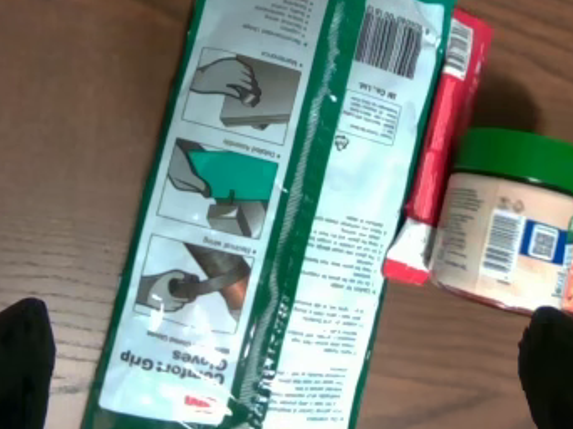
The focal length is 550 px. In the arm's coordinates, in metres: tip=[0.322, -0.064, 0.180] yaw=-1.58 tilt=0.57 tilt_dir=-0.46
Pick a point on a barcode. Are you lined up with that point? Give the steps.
Barcode: at (387, 41)
Spot straight below the gripper: (194, 232)
Gap right in the image ~ 0.099 m
Gap up in the image ~ 0.099 m
Image right, in the arm's axes = (cos(yaw), sin(yaw)) = (cos(-1.58), sin(-1.58)) = (-0.009, -1.000)
Image up, in the arm's axes = (-sin(yaw), cos(yaw)) = (1.000, -0.009)
Move = gap right * image right + gap up * image up = 0.099 * (-0.009, -1.000) + 0.099 * (1.000, -0.009) = (0.098, -0.100) m
New position = tip + move = (0.322, -0.064) + (0.098, -0.100) = (0.420, -0.164) m
Distance to move = sqrt(0.098**2 + (-0.100)**2) = 0.140 m
Lined up (within 0.02 m)? 0.140 >= 0.02, so no
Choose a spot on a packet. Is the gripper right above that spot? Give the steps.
Packet: at (250, 299)
Spot straight below the gripper: (194, 232)
Gap right in the image ~ 0.027 m
Gap up in the image ~ -0.033 m
Image right, in the arm's axes = (cos(yaw), sin(yaw)) = (cos(-1.58), sin(-1.58)) = (-0.009, -1.000)
Image up, in the arm's axes = (-sin(yaw), cos(yaw)) = (1.000, -0.009)
Move = gap right * image right + gap up * image up = 0.027 * (-0.009, -1.000) + (-0.033) * (1.000, -0.009) = (-0.033, -0.027) m
New position = tip + move = (0.322, -0.064) + (-0.033, -0.027) = (0.289, -0.091) m
Distance to move = sqrt((-0.033)**2 + (-0.027)**2) = 0.043 m
Lined up (within 0.02 m)? 0.043 >= 0.02, so no
